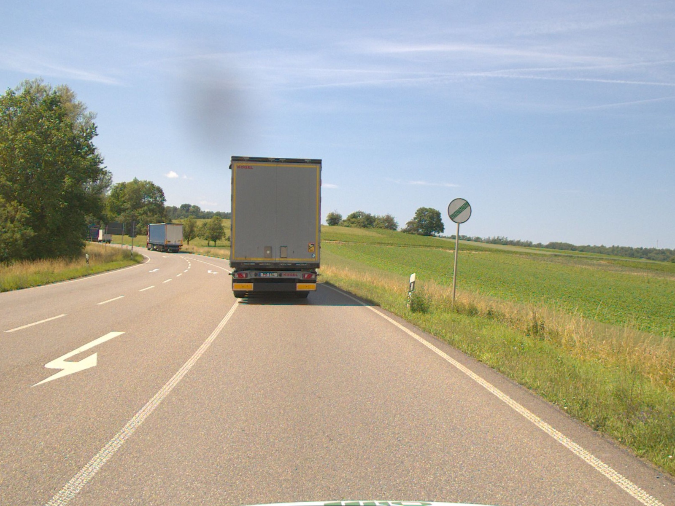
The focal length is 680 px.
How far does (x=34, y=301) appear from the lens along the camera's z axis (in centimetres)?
1890

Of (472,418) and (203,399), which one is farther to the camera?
(203,399)

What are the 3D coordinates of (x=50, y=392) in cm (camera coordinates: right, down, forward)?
(-301, 140, 717)

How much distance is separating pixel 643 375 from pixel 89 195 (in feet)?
185

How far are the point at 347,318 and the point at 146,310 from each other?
502 centimetres

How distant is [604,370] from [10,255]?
4552 cm

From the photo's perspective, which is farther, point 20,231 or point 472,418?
point 20,231

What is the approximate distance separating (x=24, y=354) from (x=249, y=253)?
9232 millimetres

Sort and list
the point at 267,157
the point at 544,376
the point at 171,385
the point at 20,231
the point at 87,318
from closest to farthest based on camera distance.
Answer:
the point at 171,385 < the point at 544,376 < the point at 87,318 < the point at 267,157 < the point at 20,231

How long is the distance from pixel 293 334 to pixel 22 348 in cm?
451

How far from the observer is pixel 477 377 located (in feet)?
27.8

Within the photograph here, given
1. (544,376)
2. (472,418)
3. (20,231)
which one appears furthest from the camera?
(20,231)

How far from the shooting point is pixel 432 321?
14.1 m

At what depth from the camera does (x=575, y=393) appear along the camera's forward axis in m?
7.33

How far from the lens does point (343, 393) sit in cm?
736

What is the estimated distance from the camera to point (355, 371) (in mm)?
8806

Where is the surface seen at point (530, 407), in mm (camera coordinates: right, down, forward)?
(1970, 1500, 6957)

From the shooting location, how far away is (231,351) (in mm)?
10223

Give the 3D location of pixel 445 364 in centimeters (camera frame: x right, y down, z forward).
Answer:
(151, 148, 953)

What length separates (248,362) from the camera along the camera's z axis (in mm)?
9254

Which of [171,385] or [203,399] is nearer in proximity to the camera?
[203,399]

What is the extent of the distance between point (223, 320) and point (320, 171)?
7557 mm

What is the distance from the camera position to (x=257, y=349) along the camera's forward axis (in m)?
10.7
